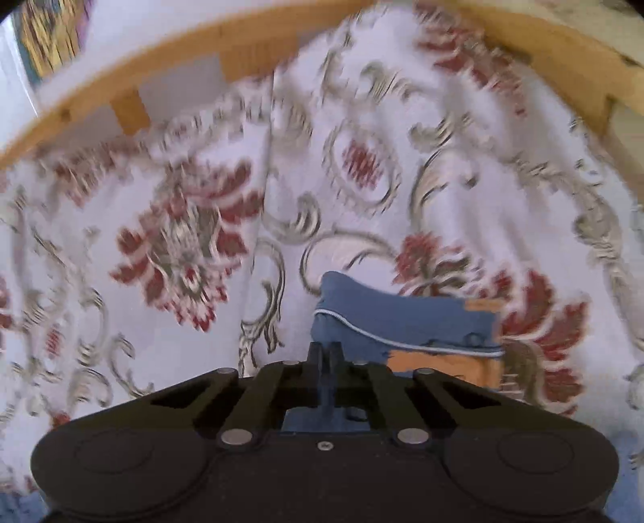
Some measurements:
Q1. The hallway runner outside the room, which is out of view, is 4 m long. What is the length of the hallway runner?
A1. The hallway runner is 4 m long.

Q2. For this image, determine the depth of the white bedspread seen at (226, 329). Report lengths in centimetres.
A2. about 22 cm

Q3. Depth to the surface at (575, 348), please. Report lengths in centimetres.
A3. about 13 cm

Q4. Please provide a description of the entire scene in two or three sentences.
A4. A pale fabric with a red and beige floral and scroll pattern covers most of the view, bordered by a curved wooden frame. A folded piece of blue and orange cloth with a thin white stripe rests on it. The black gripper is visible in the foreground at the bottom of the picture.

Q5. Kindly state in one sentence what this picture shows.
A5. The picture shows a black gripper positioned before a folded cloth that lies on a floral-patterned fabric.

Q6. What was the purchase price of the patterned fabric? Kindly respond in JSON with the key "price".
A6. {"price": "cannot be determined from the photo"}

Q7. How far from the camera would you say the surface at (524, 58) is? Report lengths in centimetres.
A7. about 24 cm

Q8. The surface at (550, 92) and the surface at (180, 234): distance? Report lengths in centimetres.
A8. about 41 cm

